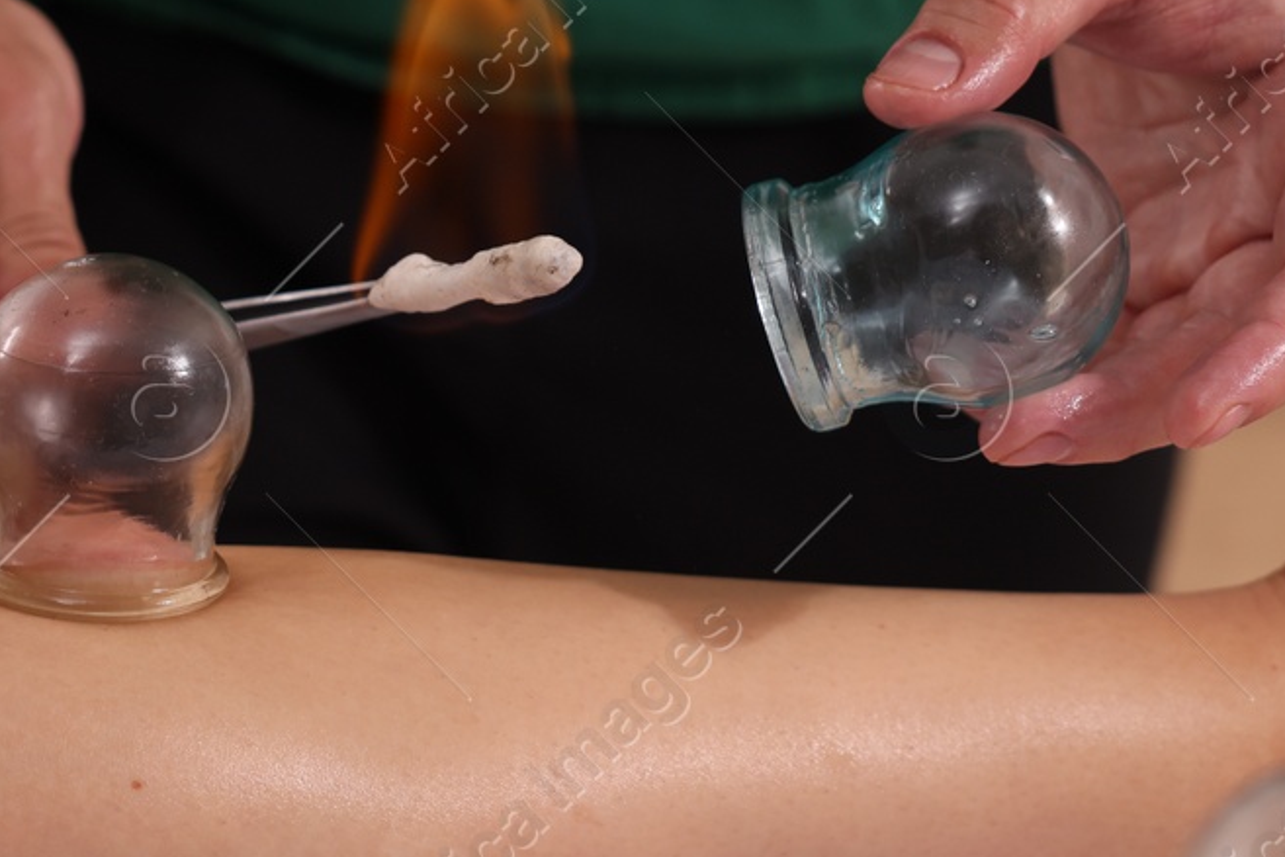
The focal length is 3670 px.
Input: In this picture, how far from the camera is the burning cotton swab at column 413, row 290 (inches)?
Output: About 26.9 in
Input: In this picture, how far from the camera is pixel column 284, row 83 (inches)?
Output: About 32.7 in
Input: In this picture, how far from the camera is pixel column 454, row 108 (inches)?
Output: About 31.8 in
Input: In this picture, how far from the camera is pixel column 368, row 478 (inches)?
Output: About 32.2 in
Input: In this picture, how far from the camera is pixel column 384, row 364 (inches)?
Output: About 32.5 in
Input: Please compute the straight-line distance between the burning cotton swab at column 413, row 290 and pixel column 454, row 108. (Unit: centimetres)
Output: About 12.7 cm
